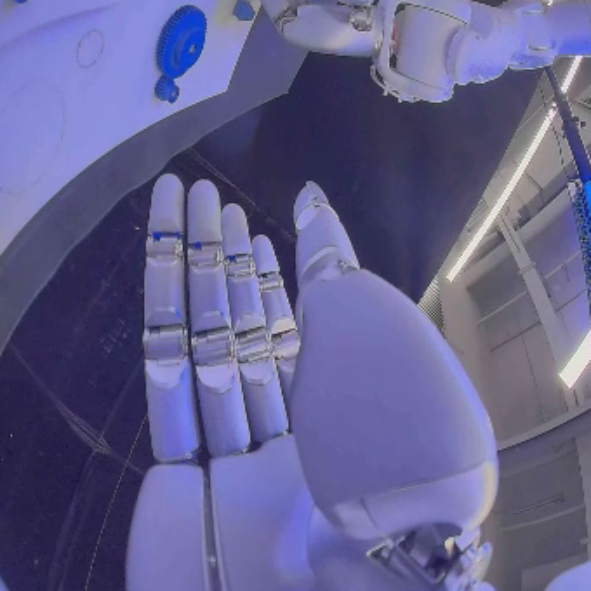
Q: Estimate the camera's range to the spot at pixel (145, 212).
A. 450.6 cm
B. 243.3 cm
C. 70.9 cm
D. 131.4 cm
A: C. 70.9 cm
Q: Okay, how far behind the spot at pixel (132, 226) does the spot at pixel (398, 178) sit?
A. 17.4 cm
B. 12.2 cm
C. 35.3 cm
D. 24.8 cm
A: C. 35.3 cm
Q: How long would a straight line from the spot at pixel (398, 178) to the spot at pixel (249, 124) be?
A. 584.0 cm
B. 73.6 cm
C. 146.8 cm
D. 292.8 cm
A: B. 73.6 cm
